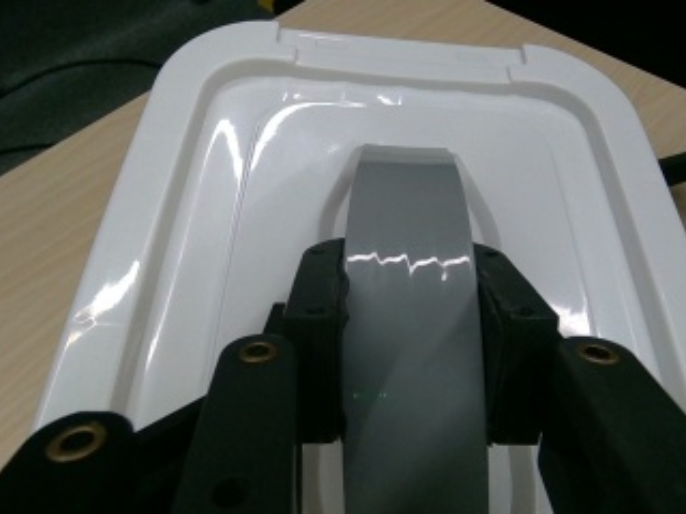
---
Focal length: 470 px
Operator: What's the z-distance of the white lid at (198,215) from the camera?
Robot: 14.6 cm
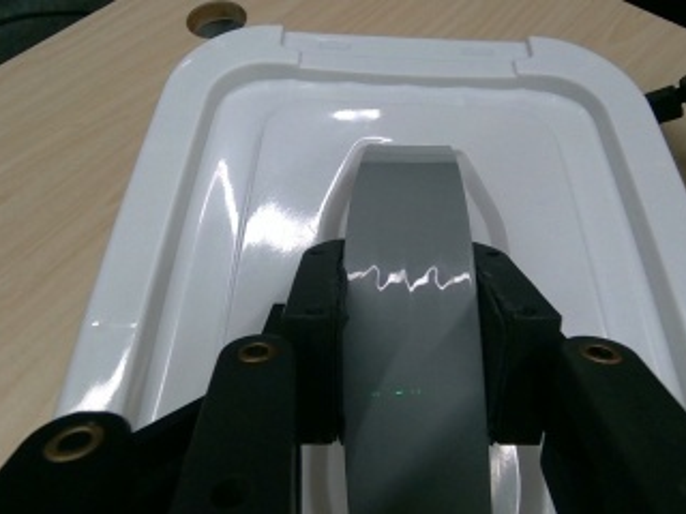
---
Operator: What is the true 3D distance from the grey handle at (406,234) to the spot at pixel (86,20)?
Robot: 41.8 cm
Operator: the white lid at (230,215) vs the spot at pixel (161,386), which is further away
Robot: the white lid at (230,215)
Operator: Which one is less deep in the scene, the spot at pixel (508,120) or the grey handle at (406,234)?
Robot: the grey handle at (406,234)
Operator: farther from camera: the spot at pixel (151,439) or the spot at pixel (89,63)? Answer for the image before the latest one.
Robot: the spot at pixel (89,63)
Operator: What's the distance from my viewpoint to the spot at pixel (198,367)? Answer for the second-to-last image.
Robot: 11.0 cm
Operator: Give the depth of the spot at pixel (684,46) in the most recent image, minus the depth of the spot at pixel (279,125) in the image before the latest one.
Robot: 19.5 cm
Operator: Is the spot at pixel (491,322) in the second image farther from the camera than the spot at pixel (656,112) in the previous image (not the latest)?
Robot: no
